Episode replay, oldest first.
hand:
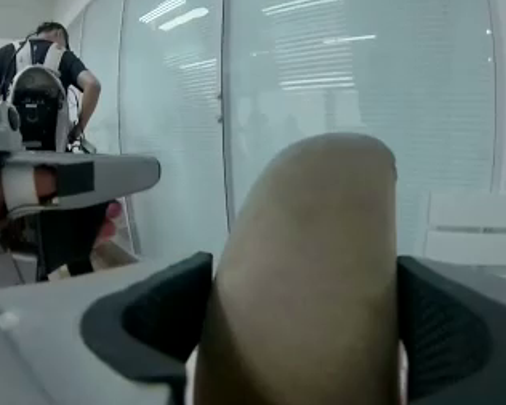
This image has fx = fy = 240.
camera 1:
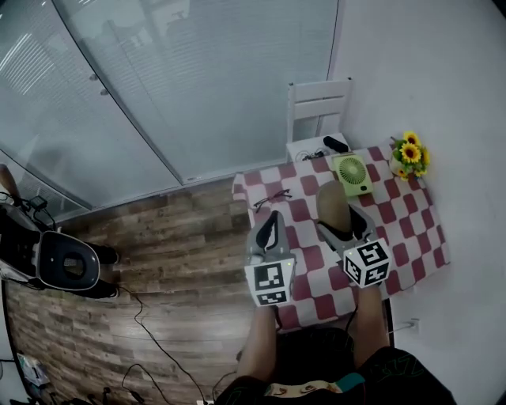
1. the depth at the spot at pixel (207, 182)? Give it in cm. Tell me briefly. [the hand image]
Estimated at 124.1 cm.
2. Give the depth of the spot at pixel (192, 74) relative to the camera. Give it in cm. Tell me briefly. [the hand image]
Around 110.2 cm.
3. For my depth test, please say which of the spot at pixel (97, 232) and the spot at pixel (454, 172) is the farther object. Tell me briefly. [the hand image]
My answer is the spot at pixel (454, 172).
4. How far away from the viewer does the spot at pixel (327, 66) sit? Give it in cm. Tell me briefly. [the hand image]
Looks like 71.6 cm.
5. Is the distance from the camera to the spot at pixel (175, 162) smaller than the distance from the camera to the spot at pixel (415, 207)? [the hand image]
no
